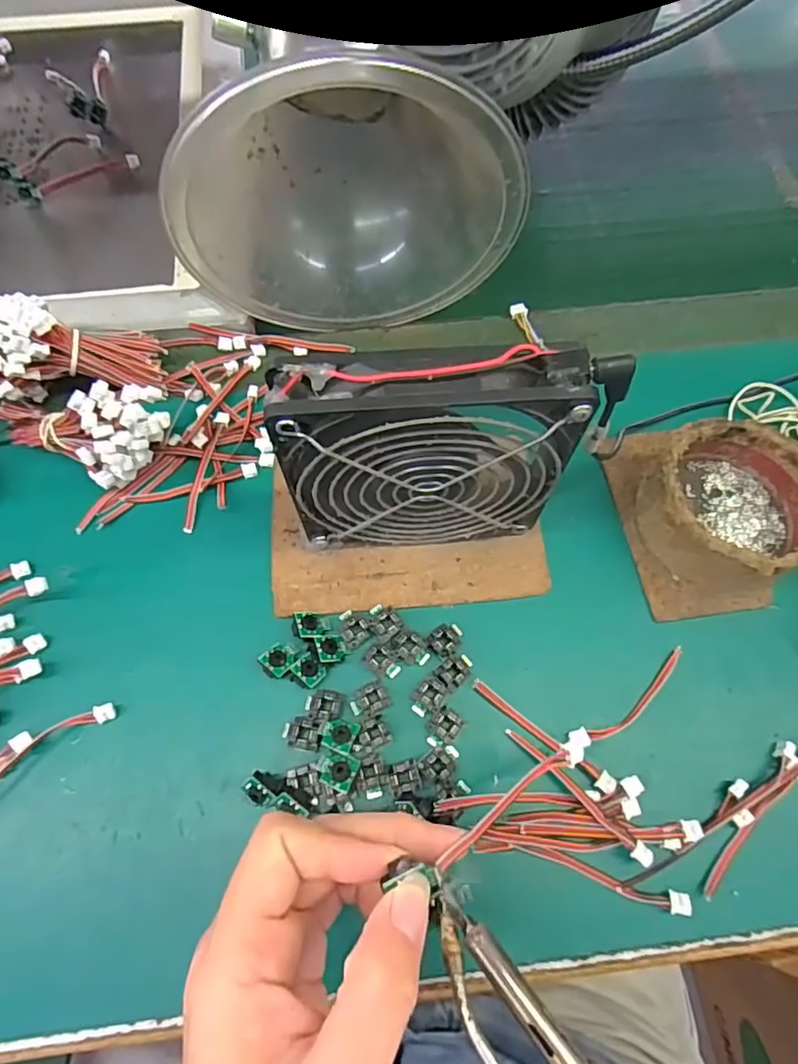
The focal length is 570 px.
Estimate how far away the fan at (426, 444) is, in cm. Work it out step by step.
Endpoints: (264, 416), (626, 395)
Real span ≈ 16.2 cm
Span in the image = √((626 - 264)² + (416 - 395)²) = 363 px
Distance = focal length · real span / span in the image = 570 · 16.2 / 363 = 25.4 cm
